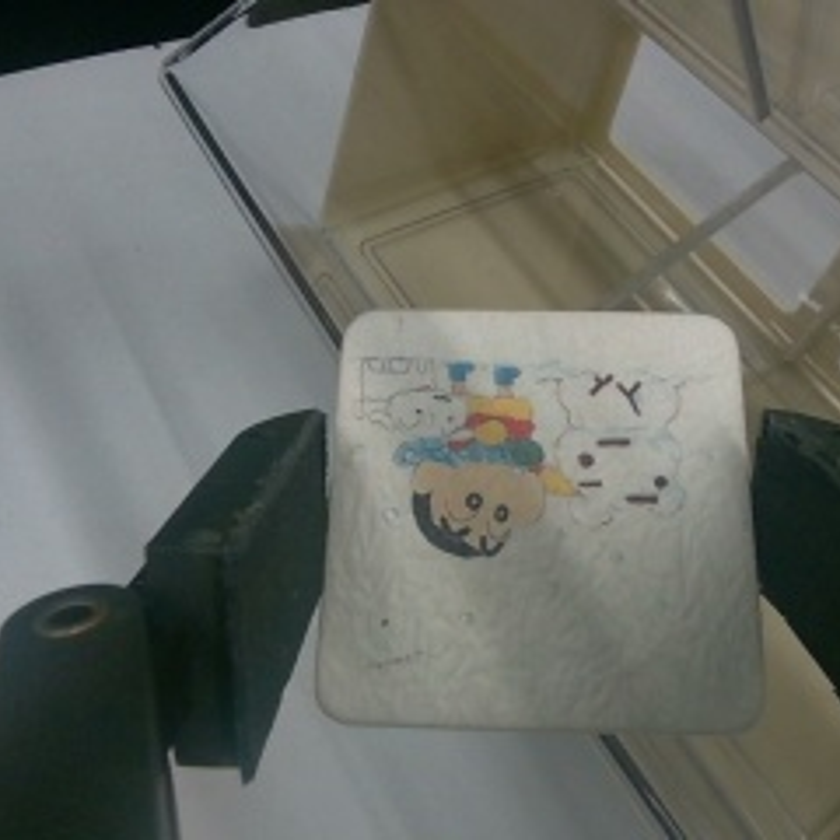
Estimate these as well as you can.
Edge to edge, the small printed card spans 5 cm.
